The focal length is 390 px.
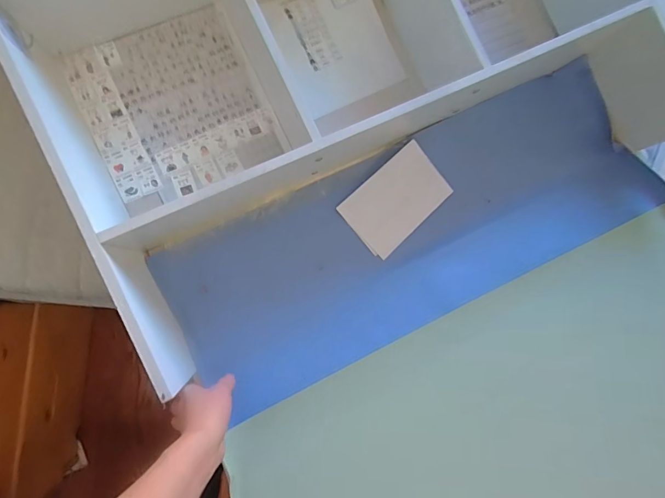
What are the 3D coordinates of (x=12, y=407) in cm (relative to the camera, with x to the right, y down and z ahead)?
(-54.5, 27.0, 65.8)

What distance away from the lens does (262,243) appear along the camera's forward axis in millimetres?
567

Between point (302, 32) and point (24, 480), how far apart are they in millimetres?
933

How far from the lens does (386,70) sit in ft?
2.05

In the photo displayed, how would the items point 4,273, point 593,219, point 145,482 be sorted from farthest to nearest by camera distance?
point 593,219
point 4,273
point 145,482

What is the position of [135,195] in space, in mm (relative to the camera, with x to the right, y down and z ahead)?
(-286, -77, 559)

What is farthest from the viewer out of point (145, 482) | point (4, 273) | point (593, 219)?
point (593, 219)

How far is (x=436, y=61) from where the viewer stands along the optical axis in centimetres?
64.1

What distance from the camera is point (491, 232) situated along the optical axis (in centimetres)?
62.6

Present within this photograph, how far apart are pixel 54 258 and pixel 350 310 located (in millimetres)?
422

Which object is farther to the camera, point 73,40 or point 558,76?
point 558,76

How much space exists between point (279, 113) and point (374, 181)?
0.18 meters

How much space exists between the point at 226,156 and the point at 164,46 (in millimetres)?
192

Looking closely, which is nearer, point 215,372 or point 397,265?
point 215,372

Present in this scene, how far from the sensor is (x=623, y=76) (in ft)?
1.94

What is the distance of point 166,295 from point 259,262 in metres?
0.14

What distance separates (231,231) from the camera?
1.841ft

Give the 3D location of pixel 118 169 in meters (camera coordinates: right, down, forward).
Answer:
(-0.308, -0.114, 0.557)

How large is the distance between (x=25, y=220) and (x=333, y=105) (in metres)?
0.46

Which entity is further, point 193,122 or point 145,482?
point 193,122

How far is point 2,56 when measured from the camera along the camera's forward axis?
0.41 m

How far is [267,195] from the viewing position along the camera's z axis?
0.56m

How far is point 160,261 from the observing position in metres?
0.54
